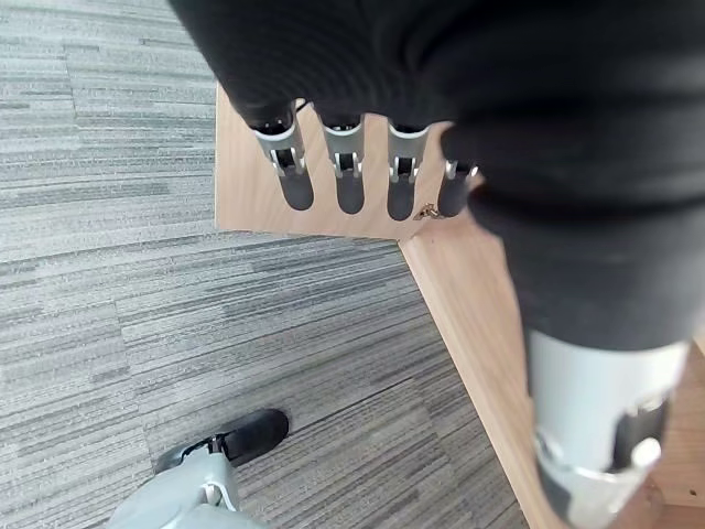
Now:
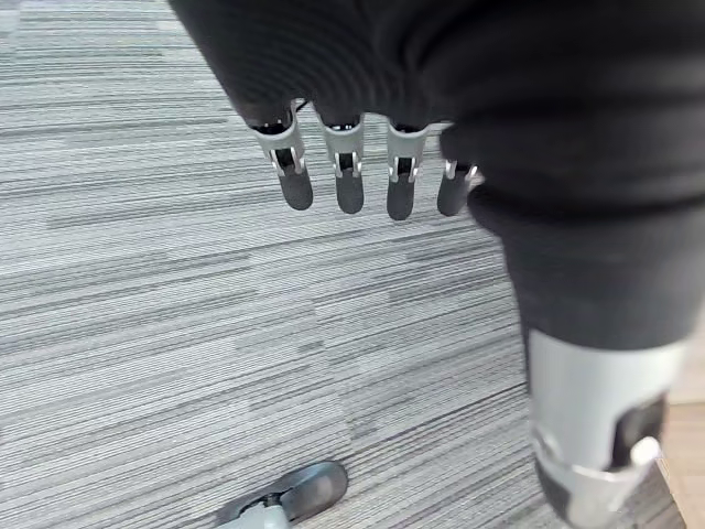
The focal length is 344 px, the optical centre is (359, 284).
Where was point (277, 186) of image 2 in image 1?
[86, 186]
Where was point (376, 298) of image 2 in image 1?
[203, 314]
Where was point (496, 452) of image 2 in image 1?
[325, 472]
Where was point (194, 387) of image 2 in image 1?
out of view
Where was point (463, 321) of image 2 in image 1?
[304, 335]
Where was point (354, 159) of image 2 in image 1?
on the gripper
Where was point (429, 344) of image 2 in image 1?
[262, 362]
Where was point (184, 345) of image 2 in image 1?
out of view
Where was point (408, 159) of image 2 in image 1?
on the gripper
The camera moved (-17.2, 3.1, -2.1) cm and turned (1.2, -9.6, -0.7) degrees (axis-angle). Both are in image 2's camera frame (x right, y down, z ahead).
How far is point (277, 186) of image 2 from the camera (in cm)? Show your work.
Match in image 1: (86, 186)
Lens distortion: small
Without the rotation = (86, 186) rotated by (-1.2, 9.6, 0.7) degrees = (172, 201)
Parallax in x = 172 - 277 = -105 px
Pixels from centre = 172 - 359 = -187 px
Depth = (focal length * move right - pixels from centre * move ahead) / parallax = (344 * (-17.2) - (-187) * (-2.1)) / (-105) = (-5916.8 - 392.7) / (-105) = -6309.5 / (-105) = 60.1 cm
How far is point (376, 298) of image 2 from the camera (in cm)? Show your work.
Match in image 1: (203, 314)
Lens distortion: small
Without the rotation = (203, 314) rotated by (-1.2, 9.6, 0.7) degrees = (268, 318)
Parallax in x = 268 - 376 = -108 px
Pixels from centre = 268 - 359 = -91 px
Depth = (focal length * move right - pixels from centre * move ahead) / parallax = (344 * (-17.2) - (-91) * (-2.1)) / (-108) = (-5916.8 - 191.1) / (-108) = -6107.9 / (-108) = 56.6 cm
